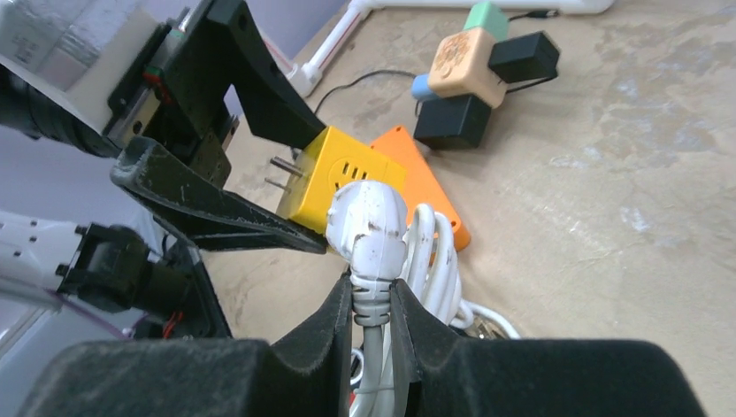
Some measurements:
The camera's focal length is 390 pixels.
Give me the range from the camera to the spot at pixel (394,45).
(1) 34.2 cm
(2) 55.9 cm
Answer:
(2)
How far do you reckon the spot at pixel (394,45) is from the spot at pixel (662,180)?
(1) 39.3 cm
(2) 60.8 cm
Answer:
(1)
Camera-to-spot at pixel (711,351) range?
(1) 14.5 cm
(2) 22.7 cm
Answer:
(2)
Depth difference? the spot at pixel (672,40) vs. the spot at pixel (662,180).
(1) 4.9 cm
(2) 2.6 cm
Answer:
(1)
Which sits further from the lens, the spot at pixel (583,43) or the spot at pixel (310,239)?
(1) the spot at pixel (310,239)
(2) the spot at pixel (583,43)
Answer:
(2)
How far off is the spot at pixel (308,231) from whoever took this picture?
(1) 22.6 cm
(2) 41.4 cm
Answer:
(1)
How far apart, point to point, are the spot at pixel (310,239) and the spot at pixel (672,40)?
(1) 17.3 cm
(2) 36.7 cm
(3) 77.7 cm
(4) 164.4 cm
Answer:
(2)
